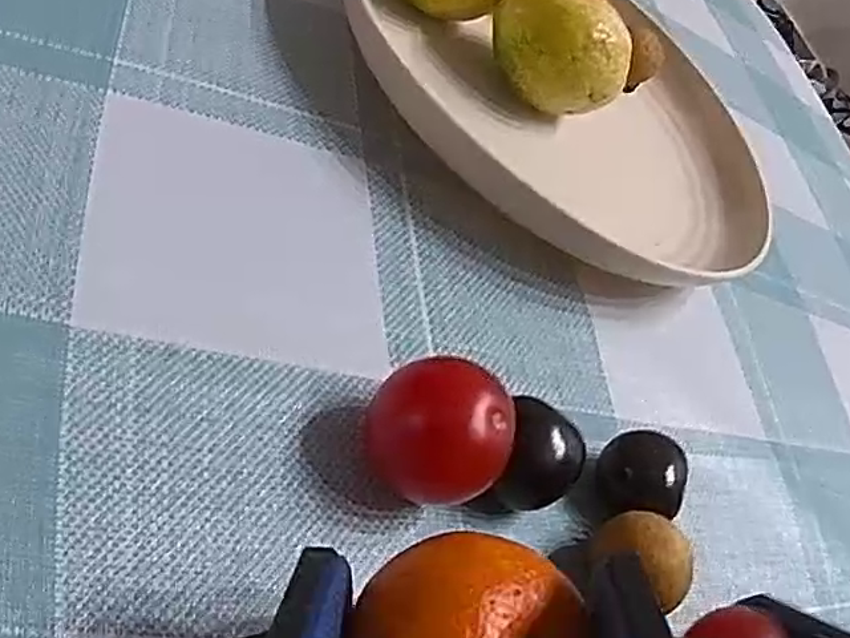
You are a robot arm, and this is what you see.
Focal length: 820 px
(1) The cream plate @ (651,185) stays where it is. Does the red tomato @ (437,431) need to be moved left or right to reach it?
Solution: right
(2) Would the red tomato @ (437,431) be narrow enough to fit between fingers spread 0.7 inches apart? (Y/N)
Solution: N
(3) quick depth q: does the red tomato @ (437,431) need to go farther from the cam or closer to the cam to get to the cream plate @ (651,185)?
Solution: farther
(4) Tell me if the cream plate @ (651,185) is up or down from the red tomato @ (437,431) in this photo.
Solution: up
